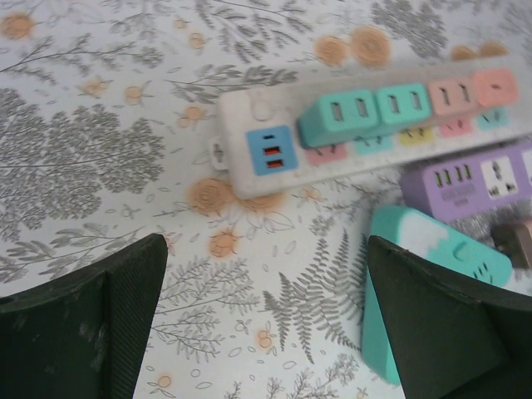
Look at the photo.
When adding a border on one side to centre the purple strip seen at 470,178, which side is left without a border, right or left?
Left

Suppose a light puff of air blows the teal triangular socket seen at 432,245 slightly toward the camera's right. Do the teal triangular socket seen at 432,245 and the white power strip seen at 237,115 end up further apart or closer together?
Further apart

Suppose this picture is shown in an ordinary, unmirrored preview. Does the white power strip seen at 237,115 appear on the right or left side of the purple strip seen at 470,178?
Left

